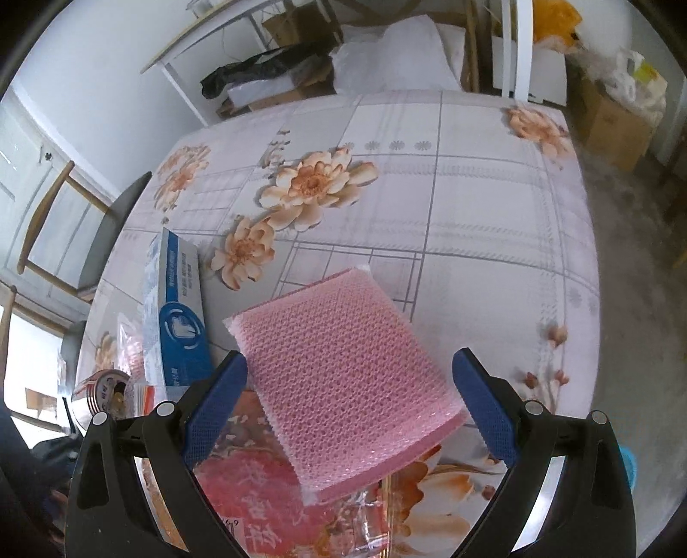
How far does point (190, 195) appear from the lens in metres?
0.296

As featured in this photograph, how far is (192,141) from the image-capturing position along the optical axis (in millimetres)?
400

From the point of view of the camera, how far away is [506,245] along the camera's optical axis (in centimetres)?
15.3

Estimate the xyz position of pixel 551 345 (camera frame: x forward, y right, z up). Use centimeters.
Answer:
(11.9, 11.6, -3.6)

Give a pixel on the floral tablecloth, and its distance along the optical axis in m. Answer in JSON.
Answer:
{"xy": [472, 206], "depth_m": 0.172}

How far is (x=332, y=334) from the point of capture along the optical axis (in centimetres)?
12.0

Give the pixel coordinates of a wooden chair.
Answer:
(56, 223)

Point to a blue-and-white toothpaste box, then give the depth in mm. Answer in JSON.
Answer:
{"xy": [178, 313], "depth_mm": 160}

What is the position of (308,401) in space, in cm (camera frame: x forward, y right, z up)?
(10.2, -1.8, -4.9)

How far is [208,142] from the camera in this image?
363 millimetres

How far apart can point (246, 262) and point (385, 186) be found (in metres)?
0.129

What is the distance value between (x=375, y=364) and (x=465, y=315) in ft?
0.217

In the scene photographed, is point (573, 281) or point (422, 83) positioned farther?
point (422, 83)

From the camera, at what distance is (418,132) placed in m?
0.220

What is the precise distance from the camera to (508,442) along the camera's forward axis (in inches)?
2.26

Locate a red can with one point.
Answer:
[107, 391]

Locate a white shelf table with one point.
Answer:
[257,25]

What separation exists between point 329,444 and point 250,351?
0.056 m

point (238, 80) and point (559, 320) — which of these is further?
point (238, 80)

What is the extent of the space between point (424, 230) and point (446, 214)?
2.1 cm

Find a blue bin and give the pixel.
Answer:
[628,467]

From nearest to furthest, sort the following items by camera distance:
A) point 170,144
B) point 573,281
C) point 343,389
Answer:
point 343,389
point 573,281
point 170,144

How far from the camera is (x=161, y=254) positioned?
6.71 inches
